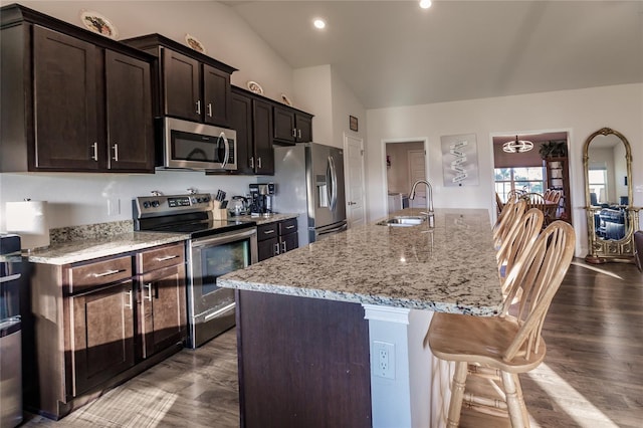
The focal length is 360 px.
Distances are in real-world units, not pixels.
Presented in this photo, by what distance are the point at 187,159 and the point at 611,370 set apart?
10.9ft

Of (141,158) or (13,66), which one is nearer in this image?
(13,66)

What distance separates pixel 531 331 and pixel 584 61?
5.06m

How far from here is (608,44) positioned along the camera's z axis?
4352mm

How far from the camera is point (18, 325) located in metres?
1.87

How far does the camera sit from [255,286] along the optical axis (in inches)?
41.4

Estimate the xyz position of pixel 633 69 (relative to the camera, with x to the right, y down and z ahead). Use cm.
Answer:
(423, -196, 489)

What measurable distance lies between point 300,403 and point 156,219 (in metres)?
2.42

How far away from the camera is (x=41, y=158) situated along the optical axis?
200 cm

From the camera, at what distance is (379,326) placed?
995mm

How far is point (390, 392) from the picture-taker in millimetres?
989

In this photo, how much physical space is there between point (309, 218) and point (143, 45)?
2259 mm

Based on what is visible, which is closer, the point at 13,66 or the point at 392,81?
the point at 13,66

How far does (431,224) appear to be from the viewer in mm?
2553

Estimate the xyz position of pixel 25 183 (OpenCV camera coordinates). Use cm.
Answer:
(-184, -19, 224)

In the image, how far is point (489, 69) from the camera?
502cm

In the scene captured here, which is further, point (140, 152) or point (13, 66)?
point (140, 152)

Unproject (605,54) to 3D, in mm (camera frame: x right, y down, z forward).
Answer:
(3580, -2009, 4547)

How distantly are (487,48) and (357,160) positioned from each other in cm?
244

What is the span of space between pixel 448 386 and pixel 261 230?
215cm

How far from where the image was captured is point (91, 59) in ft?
7.43

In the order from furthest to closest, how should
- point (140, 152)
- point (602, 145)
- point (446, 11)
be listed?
point (602, 145), point (446, 11), point (140, 152)

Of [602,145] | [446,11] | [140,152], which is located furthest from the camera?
[602,145]
